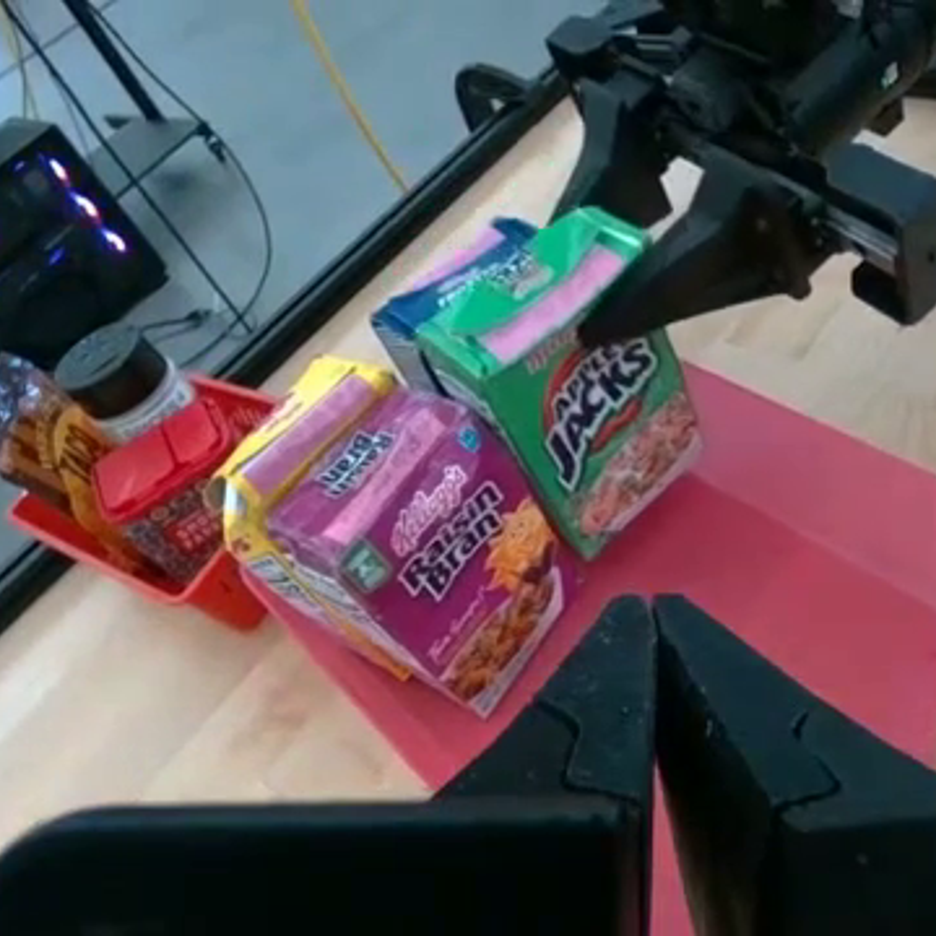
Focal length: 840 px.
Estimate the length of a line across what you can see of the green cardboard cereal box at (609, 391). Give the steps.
Real span ~ 10.5 cm
Endpoints: (509, 268), (677, 474)
Span in pixels = sqrt((677 - 509)**2 + (474 - 268)**2) = 266 px
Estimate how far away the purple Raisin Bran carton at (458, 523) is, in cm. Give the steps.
Real span ~ 7.5 cm
Endpoints: (367, 627), (513, 462)
Span in pixels = sqrt((513 - 367)**2 + (627 - 462)**2) = 220 px
Depth = focal length * real span / span in pixels = 840 * 7.5 / 220 = 28.6 cm
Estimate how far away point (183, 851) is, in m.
0.036
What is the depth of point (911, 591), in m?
0.327
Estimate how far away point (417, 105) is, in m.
2.716
